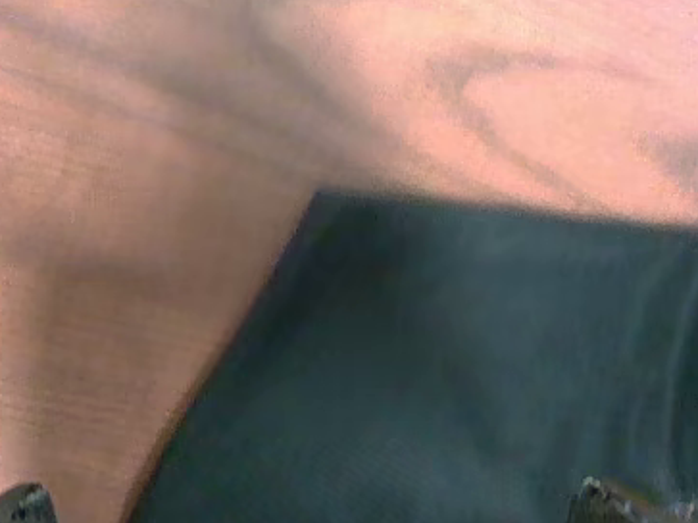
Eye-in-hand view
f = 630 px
- Compared with the jaws, is the dark garment near (487, 352) on the left or the right?
1. left 2. right
- 2.
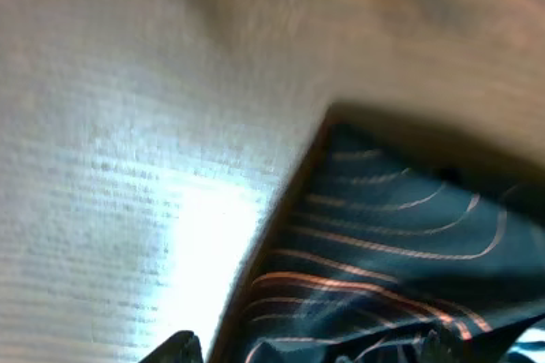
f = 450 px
- Compared with the jaws, is the dark garment near (414, 251) on the left or the right?
1. left 2. right
- 2.
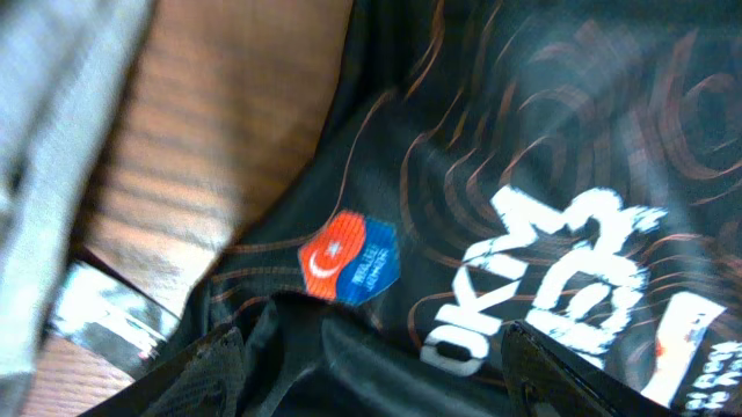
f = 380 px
- Compared with the jaws, is the dark garment near (531, 137) on the left or the right?
1. right 2. left
- 1.
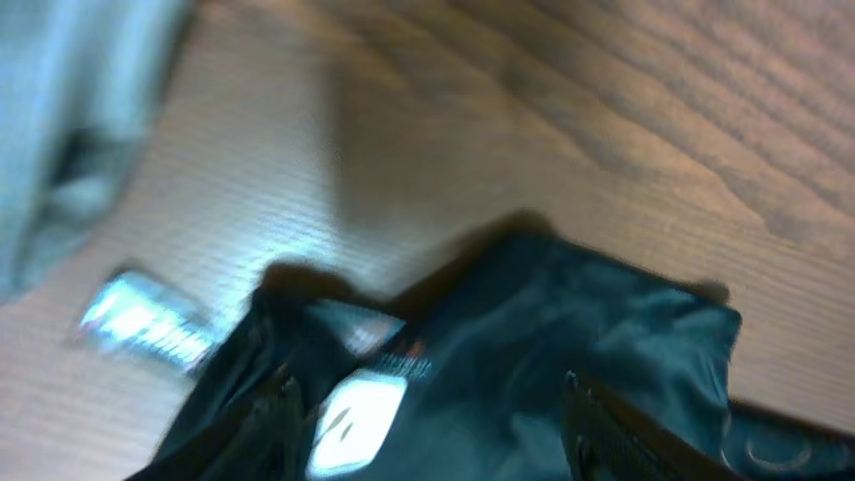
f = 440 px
- Compared with the jaws, is the dark garment near (553, 311) on the left or the right?
1. left 2. right
- 2.
